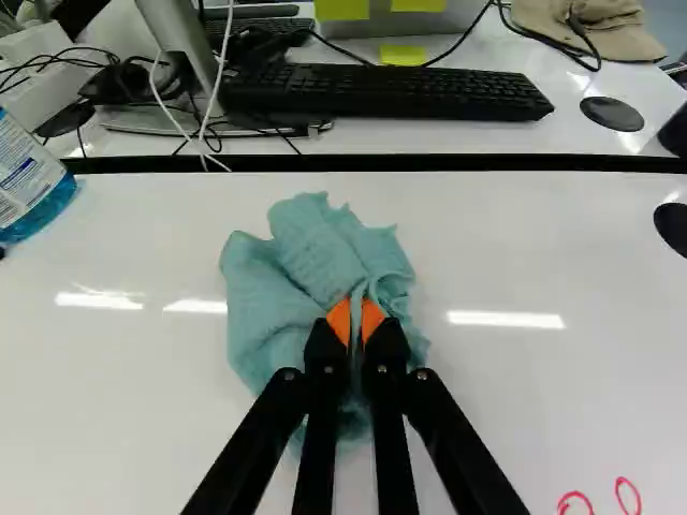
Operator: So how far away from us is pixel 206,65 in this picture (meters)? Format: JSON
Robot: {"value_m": 0.304}
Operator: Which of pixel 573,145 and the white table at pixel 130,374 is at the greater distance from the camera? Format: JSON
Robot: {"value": "pixel 573,145"}
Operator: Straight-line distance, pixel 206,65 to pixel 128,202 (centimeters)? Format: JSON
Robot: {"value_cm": 18.8}
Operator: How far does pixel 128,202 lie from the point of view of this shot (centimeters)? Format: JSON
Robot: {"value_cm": 29.5}
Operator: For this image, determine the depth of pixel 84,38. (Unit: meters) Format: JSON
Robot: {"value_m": 0.408}
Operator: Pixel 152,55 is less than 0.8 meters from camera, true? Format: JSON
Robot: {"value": true}
